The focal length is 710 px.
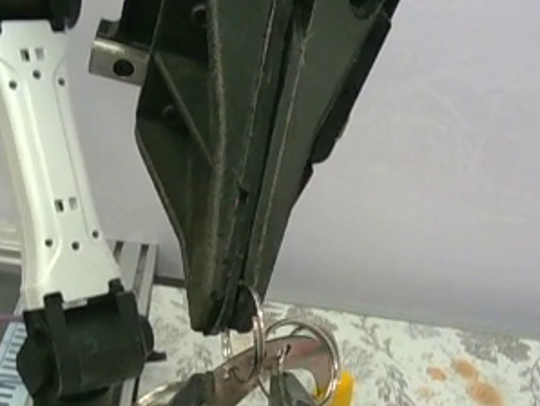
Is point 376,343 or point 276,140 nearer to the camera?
point 276,140

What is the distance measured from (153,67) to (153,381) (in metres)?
0.497

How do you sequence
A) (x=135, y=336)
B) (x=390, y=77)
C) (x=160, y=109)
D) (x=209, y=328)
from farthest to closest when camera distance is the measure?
(x=390, y=77) → (x=135, y=336) → (x=160, y=109) → (x=209, y=328)

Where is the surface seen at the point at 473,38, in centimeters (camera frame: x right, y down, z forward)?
(20.2, -16.1, 73.7)

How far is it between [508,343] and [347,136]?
306mm

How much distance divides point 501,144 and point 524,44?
10.7cm

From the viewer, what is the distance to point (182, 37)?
193 mm

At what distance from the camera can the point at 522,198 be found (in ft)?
2.710

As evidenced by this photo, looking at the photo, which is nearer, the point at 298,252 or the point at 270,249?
the point at 270,249

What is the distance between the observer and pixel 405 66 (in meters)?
0.749

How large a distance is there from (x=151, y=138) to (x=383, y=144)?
0.608 m

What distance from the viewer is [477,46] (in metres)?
0.741

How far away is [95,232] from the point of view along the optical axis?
505mm

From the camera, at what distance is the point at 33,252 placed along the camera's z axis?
1.578 ft

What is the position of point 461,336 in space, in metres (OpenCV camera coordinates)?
(0.221, 0.155, 0.815)

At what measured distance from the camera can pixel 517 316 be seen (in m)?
0.908

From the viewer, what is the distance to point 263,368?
0.161m

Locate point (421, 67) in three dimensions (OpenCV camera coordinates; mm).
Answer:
(153, -135, 749)

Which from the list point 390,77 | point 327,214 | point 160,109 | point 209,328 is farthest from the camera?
point 327,214

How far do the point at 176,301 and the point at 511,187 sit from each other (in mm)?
398

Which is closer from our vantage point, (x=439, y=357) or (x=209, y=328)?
(x=209, y=328)

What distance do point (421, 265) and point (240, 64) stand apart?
73.8 cm

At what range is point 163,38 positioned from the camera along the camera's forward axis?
0.636 feet
